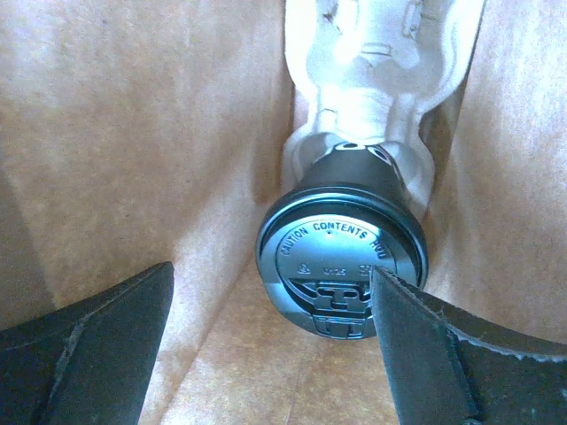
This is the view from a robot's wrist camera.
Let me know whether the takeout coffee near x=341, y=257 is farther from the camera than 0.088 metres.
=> yes
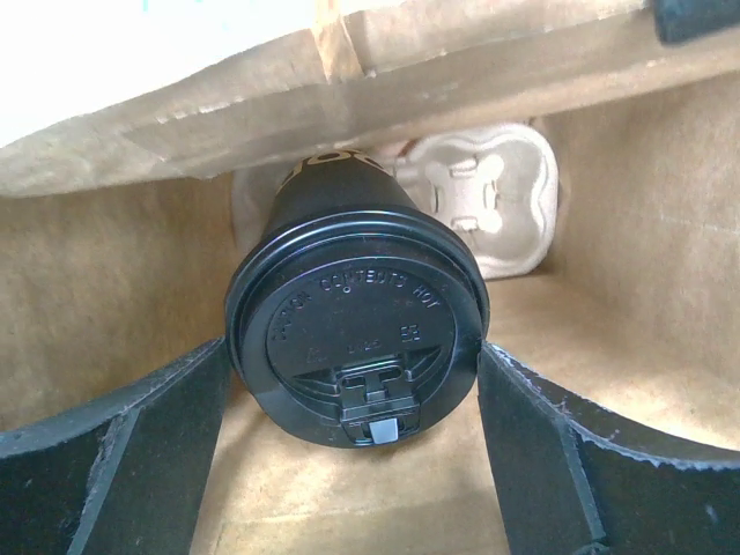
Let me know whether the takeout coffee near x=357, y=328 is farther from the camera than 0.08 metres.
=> yes
